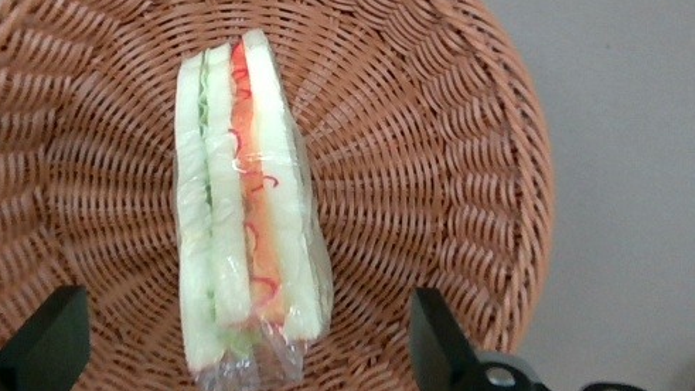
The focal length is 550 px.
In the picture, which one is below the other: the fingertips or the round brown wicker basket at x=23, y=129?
the fingertips
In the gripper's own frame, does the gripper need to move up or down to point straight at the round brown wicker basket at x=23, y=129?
up
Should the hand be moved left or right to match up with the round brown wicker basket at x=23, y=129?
left
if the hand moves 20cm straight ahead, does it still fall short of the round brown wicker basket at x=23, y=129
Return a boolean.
false
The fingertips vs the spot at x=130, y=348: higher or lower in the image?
higher
